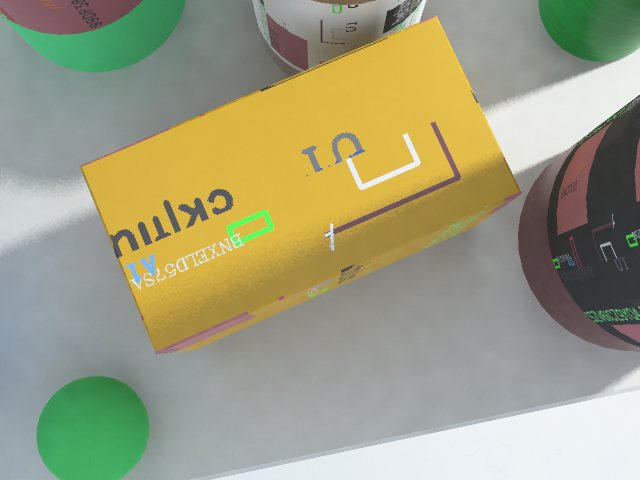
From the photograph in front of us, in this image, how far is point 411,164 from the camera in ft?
0.77

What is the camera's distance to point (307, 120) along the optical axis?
0.24 meters

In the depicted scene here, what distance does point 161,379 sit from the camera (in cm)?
30.1

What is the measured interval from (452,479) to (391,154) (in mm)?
931

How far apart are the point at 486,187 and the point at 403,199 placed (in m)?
0.03

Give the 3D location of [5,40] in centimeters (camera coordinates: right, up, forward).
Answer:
(-13.2, 8.4, 31.9)

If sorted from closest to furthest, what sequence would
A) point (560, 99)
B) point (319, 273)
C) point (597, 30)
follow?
point (319, 273) < point (597, 30) < point (560, 99)

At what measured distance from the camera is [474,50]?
12.52 inches

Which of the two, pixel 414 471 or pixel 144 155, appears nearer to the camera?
pixel 144 155

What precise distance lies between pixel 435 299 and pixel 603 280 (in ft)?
0.28

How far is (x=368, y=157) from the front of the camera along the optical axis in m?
0.24

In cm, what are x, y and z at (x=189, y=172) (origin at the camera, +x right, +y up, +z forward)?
(-4.1, 2.1, 23.6)

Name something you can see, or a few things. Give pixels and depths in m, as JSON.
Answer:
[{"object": "box", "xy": [299, 187], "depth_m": 0.235}]

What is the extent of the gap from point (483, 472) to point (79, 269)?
89.6 cm

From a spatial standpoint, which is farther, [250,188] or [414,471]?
[414,471]

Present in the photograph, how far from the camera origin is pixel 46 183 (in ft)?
1.02

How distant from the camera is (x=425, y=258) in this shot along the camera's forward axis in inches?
12.08

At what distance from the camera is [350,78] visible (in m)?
0.24
